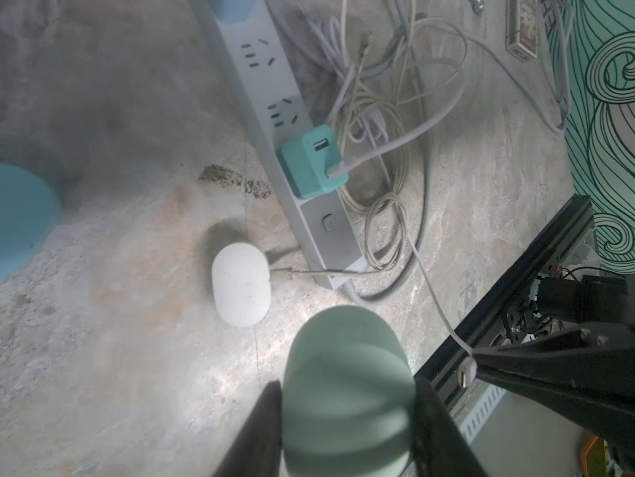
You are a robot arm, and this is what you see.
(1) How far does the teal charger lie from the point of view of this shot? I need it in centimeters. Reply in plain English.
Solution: Relative to the camera, the teal charger sits at a depth of 18.9 centimetres.
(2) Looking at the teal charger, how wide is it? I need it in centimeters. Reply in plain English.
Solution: The teal charger is roughly 4.1 centimetres across.
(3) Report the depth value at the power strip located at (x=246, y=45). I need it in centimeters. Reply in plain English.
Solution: The camera sees the power strip located at (x=246, y=45) at a depth of 21.0 centimetres.
